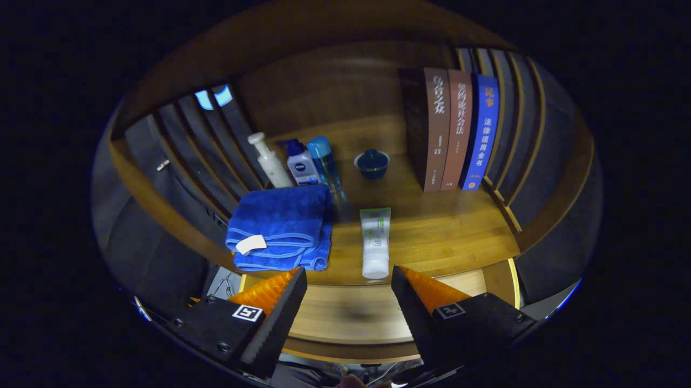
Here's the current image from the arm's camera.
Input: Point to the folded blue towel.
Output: x=280, y=226
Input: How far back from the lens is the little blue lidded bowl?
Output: approx. 34.6 cm
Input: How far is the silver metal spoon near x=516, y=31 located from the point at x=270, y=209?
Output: silver metal spoon not found
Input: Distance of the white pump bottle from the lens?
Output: approx. 31.5 cm
